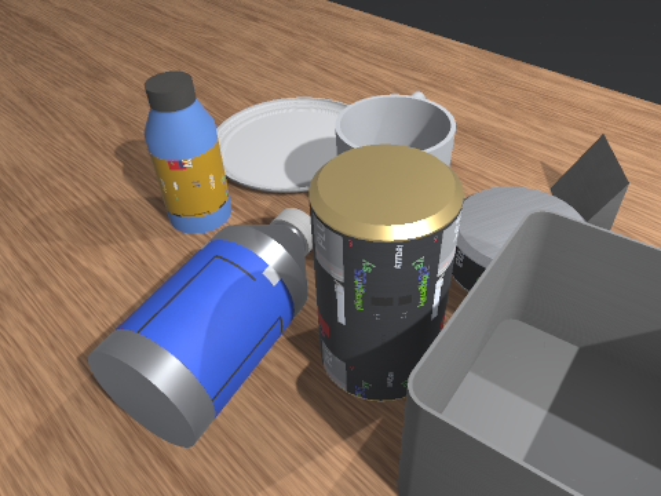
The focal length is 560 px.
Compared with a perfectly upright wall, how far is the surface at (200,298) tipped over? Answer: 78 deg
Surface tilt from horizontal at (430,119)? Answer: 88 deg
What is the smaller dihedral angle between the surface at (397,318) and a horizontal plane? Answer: 90 deg
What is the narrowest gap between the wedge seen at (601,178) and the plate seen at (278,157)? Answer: 14 cm
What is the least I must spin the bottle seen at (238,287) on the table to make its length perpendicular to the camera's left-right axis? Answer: 32 deg
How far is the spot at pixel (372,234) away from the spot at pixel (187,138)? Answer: 19 cm
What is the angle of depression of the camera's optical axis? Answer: 43 deg
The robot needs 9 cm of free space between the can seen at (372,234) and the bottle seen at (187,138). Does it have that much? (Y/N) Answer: Y
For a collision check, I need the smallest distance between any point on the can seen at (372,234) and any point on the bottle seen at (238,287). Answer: 1 cm
